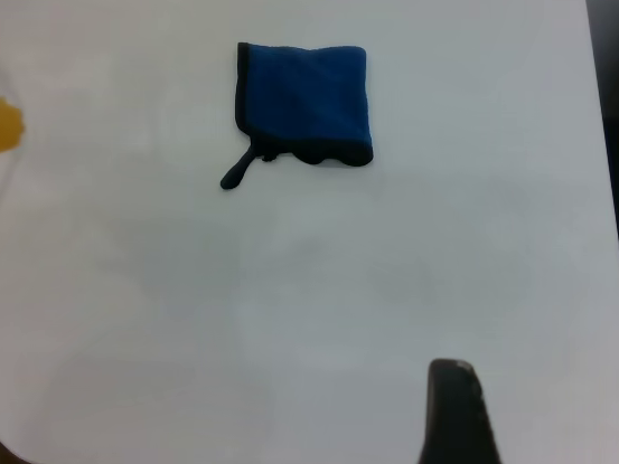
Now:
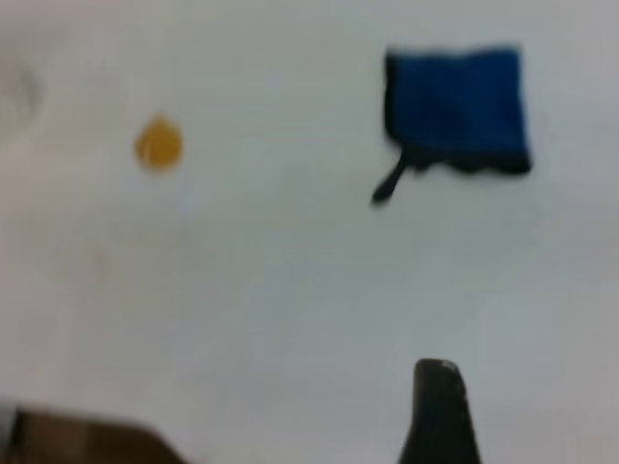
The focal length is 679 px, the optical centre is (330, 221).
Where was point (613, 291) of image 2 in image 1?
[442, 268]
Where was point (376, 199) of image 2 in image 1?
[225, 187]
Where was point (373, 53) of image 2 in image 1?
[226, 49]
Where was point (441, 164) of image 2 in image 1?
[289, 155]
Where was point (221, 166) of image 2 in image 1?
[65, 149]
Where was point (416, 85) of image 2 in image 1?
[267, 80]
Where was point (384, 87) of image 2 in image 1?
[236, 81]
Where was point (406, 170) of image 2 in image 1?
[255, 160]
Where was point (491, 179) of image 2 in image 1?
[336, 168]
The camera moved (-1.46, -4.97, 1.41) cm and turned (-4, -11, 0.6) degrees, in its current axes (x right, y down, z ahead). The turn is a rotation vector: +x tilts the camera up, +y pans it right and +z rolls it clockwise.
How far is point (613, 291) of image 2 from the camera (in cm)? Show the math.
In image 1: (442, 268)
Lens distortion: small
Without the rotation = (442, 268) rotated by (4, 11, -0.6) degrees = (582, 220)
Shift in y = 220 - 291 = -71 px
Pixels from centre = 220 - 221 = -1 px
Depth = (focal length * move down - pixels from centre * move ahead) / shift = (679 * (-4.97) - (-1) * 1.41) / (-71) = (-3374.63 - (-1.41)) / (-71) = -3373.22 / (-71) = 47.5 cm
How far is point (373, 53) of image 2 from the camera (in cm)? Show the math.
In image 1: (226, 49)
Lens distortion: small
Without the rotation = (226, 49) rotated by (4, 11, -0.6) degrees = (354, 0)
Shift in y = 0 - 53 = -53 px
Pixels from centre = 0 - 221 = -221 px
Depth = (focal length * move down - pixels from centre * move ahead) / shift = (679 * (-4.97) - (-221) * 1.41) / (-53) = (-3374.63 - (-311.61)) / (-53) = -3063.02 / (-53) = 57.8 cm
